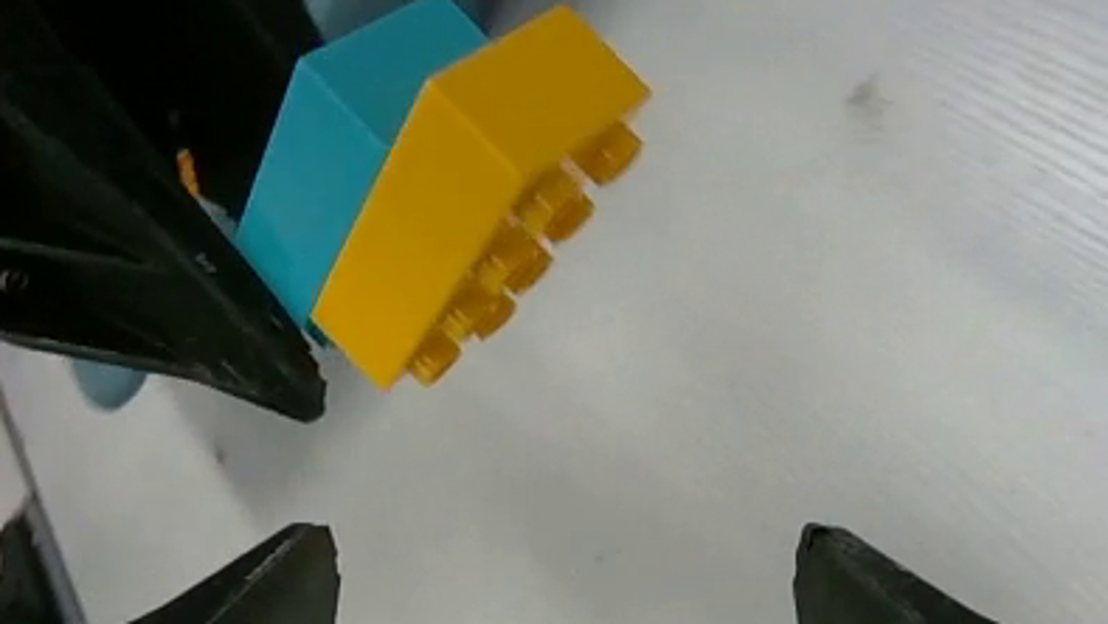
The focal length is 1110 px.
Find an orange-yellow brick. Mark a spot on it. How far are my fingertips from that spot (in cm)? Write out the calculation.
Where the fingertips would meet: at (561, 547), depth ≈ 14.9 cm
Orange-yellow brick: at (499, 144), depth ≈ 14.7 cm
Ahead = object depth − fingertip depth = 14.7 − 14.9 = -0.2 cm
Right of the fingertips ≈ -0.8 cm
Down from the fingertips ≈ -5.3 cm
Total distance = √(ahead² + right² + down²) = √((-0.2)² + (-0.8)² + (-5.3)²) = 5.4 cm
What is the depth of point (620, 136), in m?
0.161
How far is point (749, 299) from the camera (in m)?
0.372
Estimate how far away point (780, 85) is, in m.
0.383
